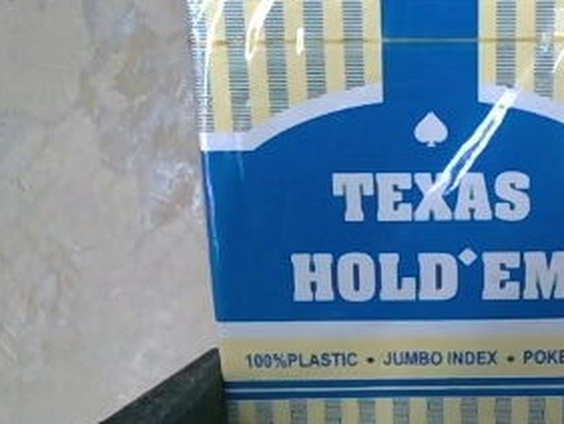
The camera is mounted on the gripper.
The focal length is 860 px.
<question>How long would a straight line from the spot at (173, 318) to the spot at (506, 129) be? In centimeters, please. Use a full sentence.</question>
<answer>The segment joining the spot at (173, 318) and the spot at (506, 129) has a length of 25.9 cm.</answer>
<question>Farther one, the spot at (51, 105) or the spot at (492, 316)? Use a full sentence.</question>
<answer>When the spot at (51, 105) and the spot at (492, 316) are compared by camera distance, the farther is the spot at (51, 105).</answer>
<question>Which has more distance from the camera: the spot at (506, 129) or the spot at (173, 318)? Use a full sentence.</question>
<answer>Of the spot at (173, 318) and the spot at (506, 129), the one farther from the camera is the spot at (173, 318).</answer>
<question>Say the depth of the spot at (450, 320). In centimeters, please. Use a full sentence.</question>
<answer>Relative to the camera, the spot at (450, 320) sits at a depth of 12.4 cm.</answer>
